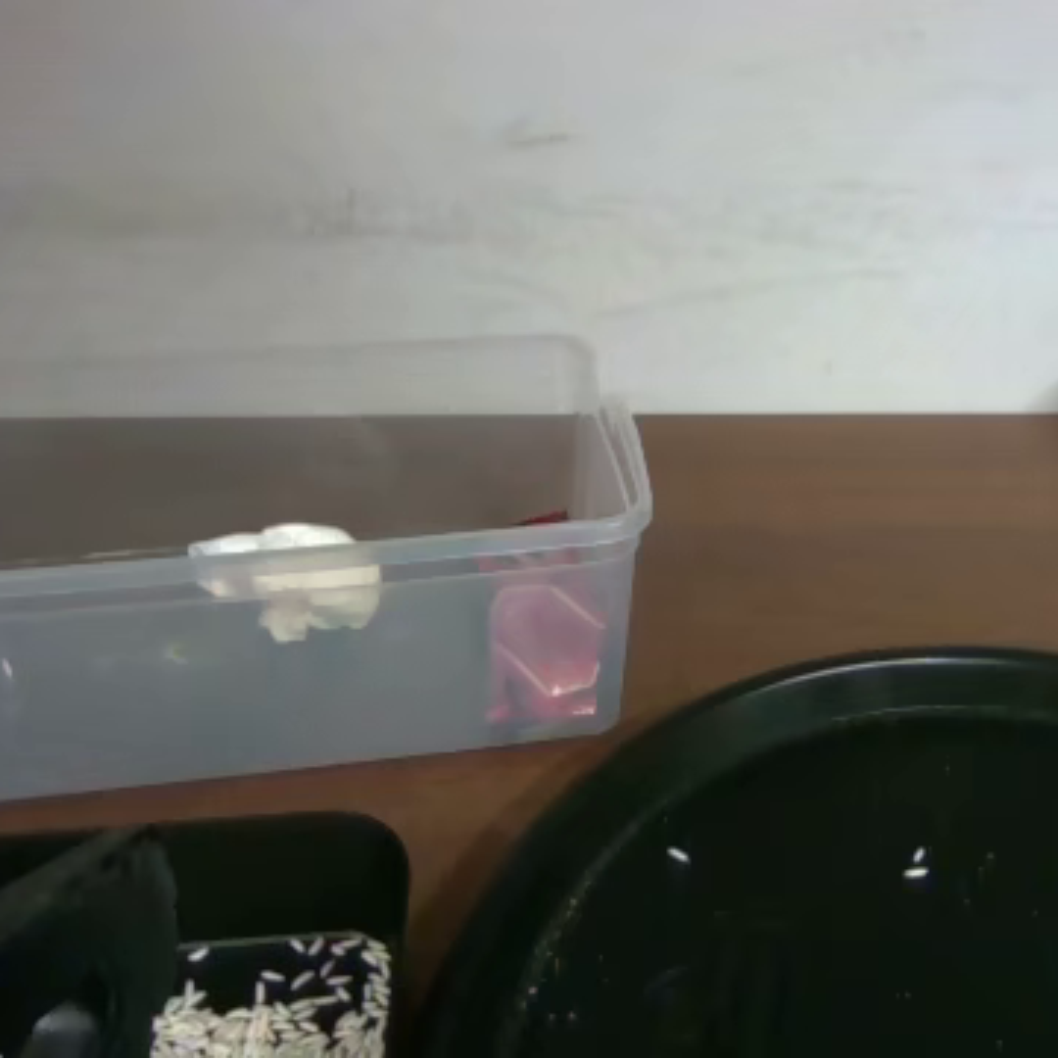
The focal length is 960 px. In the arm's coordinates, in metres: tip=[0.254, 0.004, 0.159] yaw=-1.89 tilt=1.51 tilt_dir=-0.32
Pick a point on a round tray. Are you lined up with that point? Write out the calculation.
Round tray: at (1027, 774)
Going straight down, the gripper lands: below the image
Gap right in the image ≈ 0.142 m
Gap up in the image ≈ 0.190 m
Image right, in the arm's axes = (cos(yaw), sin(yaw)) = (cos(-1.89), sin(-1.89)) = (-0.314, -0.949)
Image up, in the arm's axes = (-sin(yaw), cos(yaw)) = (0.949, -0.314)
Move = gap right × image right + gap up × image up = 0.142 × (-0.314, -0.949) + 0.190 × (0.949, -0.314) = (0.136, -0.194) m
Target = tip + move = (0.254, 0.004) + (0.136, -0.194) = (0.390, -0.190) m
Length of the move = √(0.136² + (-0.194)²) = 0.237 m
Lined up (within 0.02 m)? 0.237 ≥ 0.02, so no
